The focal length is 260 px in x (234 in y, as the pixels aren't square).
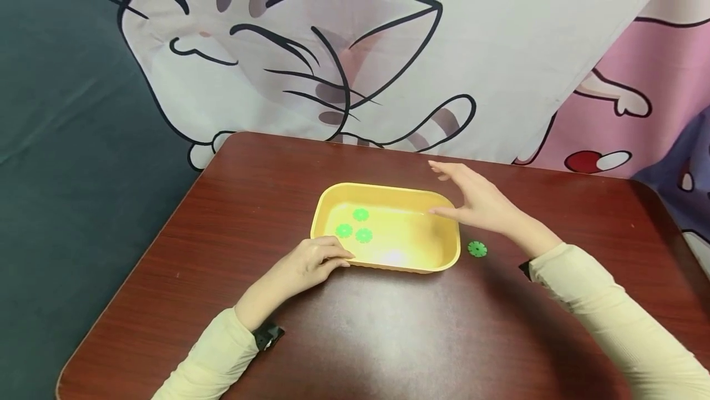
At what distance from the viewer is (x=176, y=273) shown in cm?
44.5

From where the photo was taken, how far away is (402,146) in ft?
2.031

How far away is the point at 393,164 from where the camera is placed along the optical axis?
615 millimetres

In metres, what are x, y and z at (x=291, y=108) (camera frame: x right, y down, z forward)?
(-0.146, -0.227, 0.578)

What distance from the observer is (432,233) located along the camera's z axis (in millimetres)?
493

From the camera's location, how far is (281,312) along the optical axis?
420 mm

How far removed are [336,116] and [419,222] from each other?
312mm

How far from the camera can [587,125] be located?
50.0cm

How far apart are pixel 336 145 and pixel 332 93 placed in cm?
15.2

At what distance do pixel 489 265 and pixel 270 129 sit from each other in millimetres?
580

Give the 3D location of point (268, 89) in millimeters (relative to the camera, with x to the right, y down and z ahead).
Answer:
(-187, -261, 549)

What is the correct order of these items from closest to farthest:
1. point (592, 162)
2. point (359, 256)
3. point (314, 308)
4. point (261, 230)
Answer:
1. point (314, 308)
2. point (359, 256)
3. point (261, 230)
4. point (592, 162)

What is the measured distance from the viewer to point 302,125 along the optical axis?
61.0cm

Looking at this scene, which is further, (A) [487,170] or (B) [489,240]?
(A) [487,170]

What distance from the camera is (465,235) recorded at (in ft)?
1.666

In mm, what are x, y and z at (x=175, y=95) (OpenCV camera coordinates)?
(-363, -233, 519)

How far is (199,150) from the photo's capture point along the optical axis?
57.3cm

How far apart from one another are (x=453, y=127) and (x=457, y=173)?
0.223 metres

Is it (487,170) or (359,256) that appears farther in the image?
(487,170)

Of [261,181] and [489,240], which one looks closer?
[489,240]

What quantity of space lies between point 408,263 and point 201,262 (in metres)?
0.368

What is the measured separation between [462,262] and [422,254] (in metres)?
0.074

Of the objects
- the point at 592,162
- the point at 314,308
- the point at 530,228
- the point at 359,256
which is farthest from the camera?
the point at 592,162
